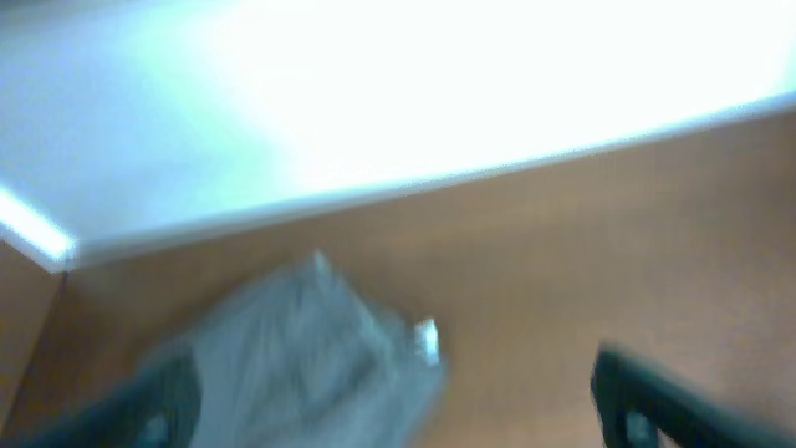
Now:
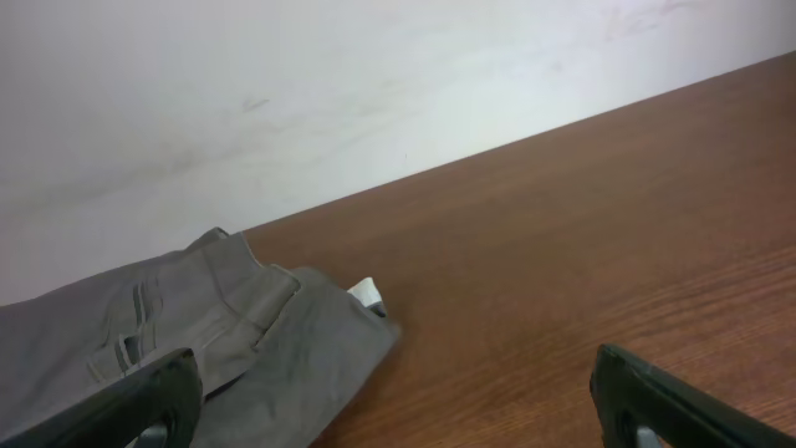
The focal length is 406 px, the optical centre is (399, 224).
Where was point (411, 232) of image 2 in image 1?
[449, 262]
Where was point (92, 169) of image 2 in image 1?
[175, 170]
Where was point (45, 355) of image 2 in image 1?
[239, 405]
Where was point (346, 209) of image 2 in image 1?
[392, 215]
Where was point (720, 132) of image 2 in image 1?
[711, 206]
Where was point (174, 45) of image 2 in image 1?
[256, 77]
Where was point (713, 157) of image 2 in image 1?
[695, 238]
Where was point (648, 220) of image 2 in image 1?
[627, 301]
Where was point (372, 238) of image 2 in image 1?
[418, 261]
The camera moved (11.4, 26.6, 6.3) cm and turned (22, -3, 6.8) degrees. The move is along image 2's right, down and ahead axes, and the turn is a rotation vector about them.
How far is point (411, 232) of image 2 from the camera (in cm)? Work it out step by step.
Same point in image 1: (449, 262)
Lens distortion: small
Corrected for the turn = (449, 262) rotated by (-22, 3, -6.8) degrees = (493, 426)
Disparity in y = 426 - 232 = 194 px
Pixels from centre = 426 - 224 = 202 px
Depth = (focal length * move down - pixels from centre * move ahead) / disparity = (406 * 26.6 - 202 * 6.3) / 194 = (10799.6 - 1272.6) / 194 = 9527 / 194 = 49.1 cm
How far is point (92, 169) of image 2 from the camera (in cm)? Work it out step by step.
Same point in image 1: (175, 170)
Lens distortion: small
Corrected for the turn = (175, 170) rotated by (-22, 3, -6.8) degrees = (199, 354)
Disparity in y = 354 - 169 = 185 px
Pixels from centre = 354 - 224 = 130 px
Depth = (focal length * move down - pixels from centre * move ahead) / disparity = (406 * 26.6 - 130 * 6.3) / 185 = (10799.6 - 819) / 185 = 9980.6 / 185 = 53.9 cm
